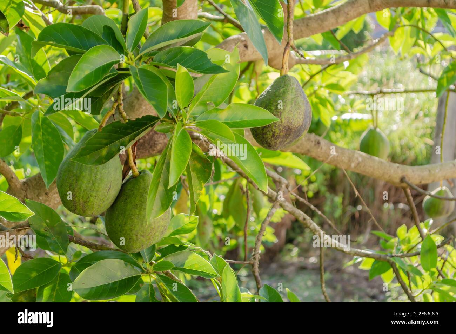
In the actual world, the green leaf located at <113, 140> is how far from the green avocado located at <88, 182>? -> The distance is about 8.3 cm.
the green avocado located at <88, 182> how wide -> Somewhere near 9.5 cm.
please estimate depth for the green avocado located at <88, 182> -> 97.7 cm.
